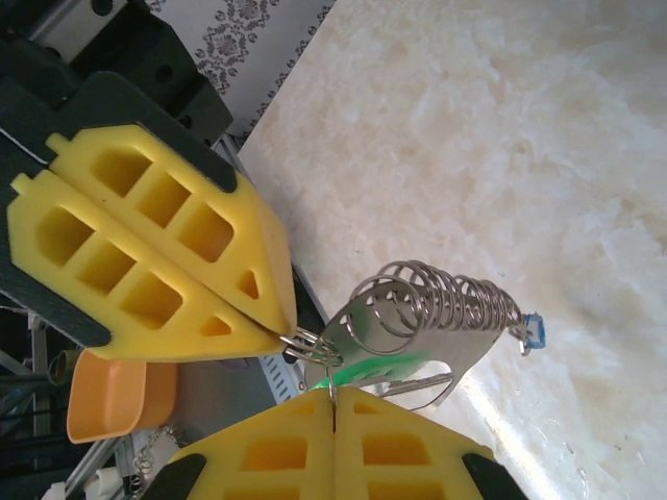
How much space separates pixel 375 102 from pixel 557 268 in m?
0.278

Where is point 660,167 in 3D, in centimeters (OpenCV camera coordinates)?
(22.9, -6.1, 28.5)

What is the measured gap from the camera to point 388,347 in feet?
0.408

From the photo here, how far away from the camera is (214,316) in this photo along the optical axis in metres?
0.092

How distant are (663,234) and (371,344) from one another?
0.875 feet

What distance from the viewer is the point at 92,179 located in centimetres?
8.9

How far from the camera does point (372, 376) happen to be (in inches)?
5.09

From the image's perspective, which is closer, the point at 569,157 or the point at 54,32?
the point at 54,32

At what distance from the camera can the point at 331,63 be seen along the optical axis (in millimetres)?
545

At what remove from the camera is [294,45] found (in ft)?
2.144

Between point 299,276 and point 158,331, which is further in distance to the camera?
point 299,276

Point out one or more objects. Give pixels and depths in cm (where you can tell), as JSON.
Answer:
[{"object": "blue tag", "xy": [534, 331]}, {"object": "key", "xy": [422, 388]}, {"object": "keyring", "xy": [433, 313]}, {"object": "orange container", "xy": [109, 401], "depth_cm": 76.5}]

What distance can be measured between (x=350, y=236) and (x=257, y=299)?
0.378 meters

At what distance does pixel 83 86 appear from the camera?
91 mm

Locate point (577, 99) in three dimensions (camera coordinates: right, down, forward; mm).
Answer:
(198, -126, 329)

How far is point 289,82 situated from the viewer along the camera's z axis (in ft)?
1.982

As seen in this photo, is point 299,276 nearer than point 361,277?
No
